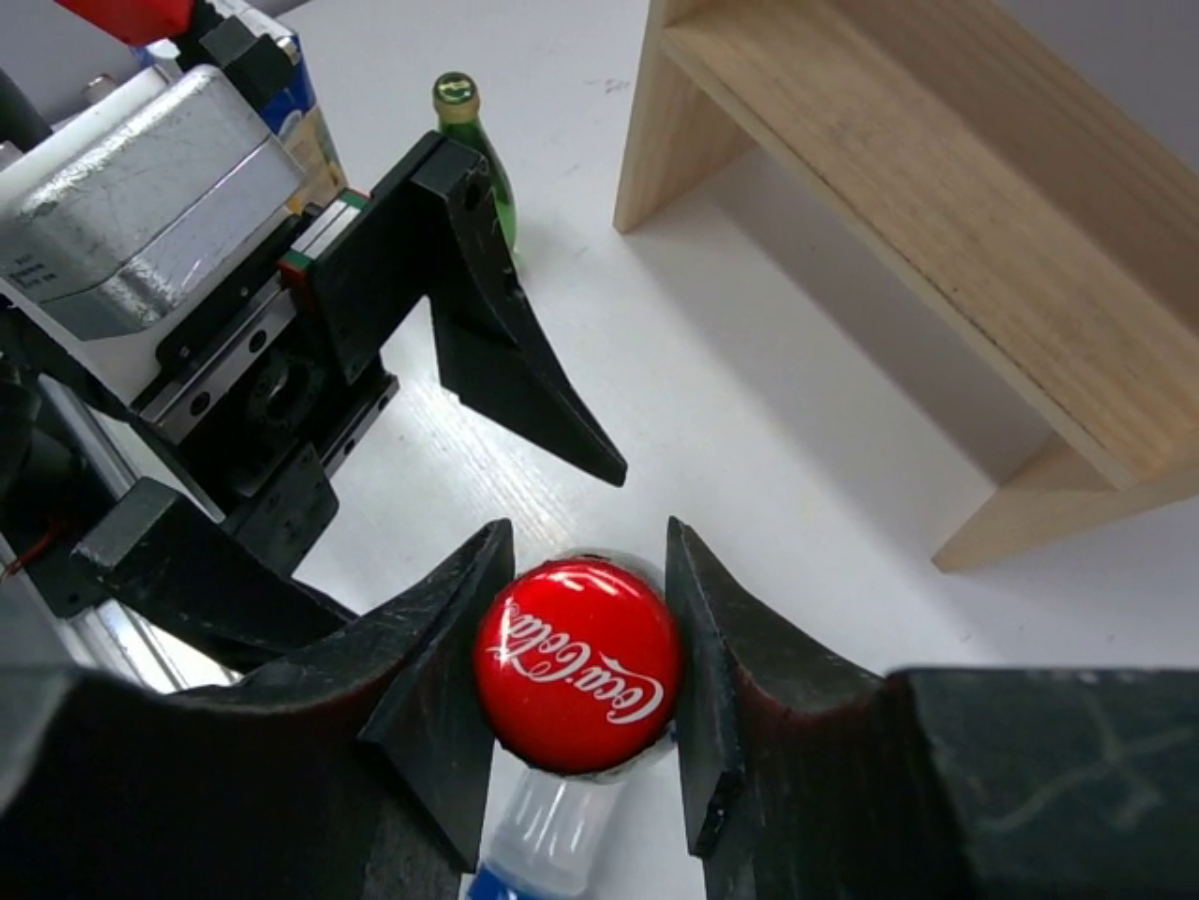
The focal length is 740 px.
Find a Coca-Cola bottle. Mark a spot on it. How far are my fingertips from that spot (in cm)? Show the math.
Where the fingertips would meet: pixel (587, 538), depth: about 14.9 cm
Coca-Cola bottle: pixel (576, 651), depth: about 10.0 cm
Ahead = object depth - fingertip depth = 10.0 - 14.9 = -4.9 cm
Right of the fingertips: about 0.0 cm
Down from the fingertips: about 0.9 cm
Total distance = sqrt(ahead^2 + right^2 + down^2) = sqrt((-4.9)^2 + 0.0^2 + 0.9^2) = 5.0 cm
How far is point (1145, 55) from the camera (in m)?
0.497
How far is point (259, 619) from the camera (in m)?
0.173
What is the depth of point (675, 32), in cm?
44.4
